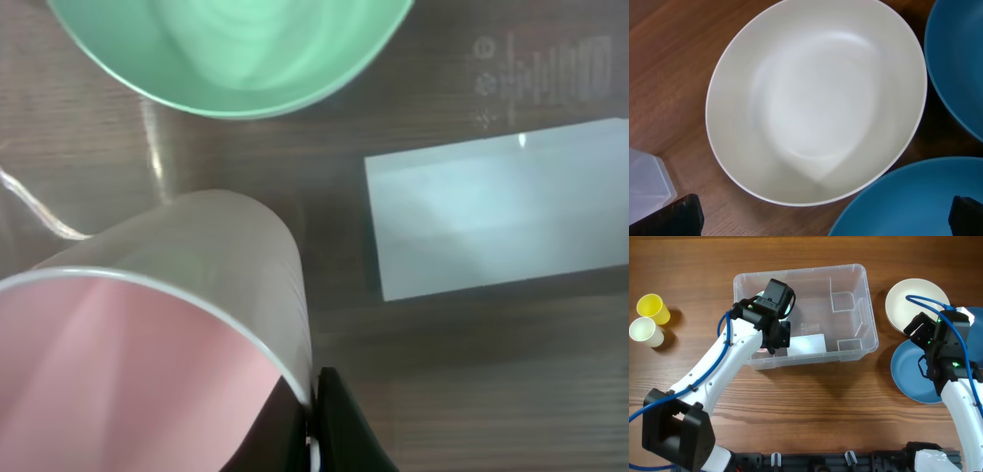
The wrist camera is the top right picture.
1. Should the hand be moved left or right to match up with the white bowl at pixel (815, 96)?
left
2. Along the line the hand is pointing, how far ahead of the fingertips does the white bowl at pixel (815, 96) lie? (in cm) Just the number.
18.4
